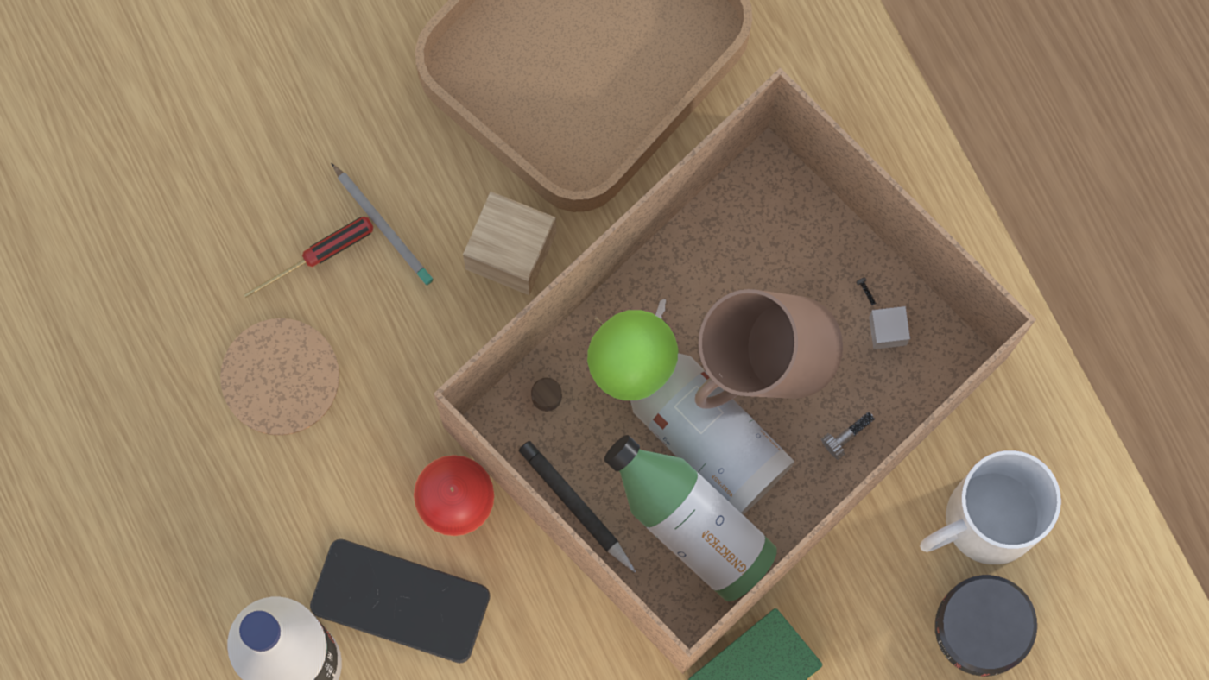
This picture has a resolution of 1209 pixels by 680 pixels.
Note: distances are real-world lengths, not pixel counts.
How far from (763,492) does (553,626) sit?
0.711 feet

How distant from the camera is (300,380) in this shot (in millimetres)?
2559

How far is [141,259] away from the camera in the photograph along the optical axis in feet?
8.478

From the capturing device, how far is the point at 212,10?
2629mm

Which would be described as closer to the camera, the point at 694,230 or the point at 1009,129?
the point at 694,230

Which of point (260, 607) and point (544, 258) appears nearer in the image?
point (260, 607)

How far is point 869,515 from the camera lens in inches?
100.11

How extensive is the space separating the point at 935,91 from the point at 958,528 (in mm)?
974

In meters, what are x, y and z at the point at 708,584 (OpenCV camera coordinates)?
(0.089, 0.208, 2.481)

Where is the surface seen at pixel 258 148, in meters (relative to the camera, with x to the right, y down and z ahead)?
(-0.309, -0.171, 2.604)

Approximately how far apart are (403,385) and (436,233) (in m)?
0.140

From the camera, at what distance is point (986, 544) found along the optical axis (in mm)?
2438

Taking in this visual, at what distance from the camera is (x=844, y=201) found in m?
2.592

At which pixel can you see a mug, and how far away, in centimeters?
(1000,508), 254.0 centimeters

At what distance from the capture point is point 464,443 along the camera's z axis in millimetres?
2510

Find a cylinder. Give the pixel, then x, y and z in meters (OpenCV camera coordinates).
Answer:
(546, 394), at (-0.051, 0.048, 2.538)

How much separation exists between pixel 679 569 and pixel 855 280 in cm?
30.2

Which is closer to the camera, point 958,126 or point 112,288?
point 112,288

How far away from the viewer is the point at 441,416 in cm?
248.7
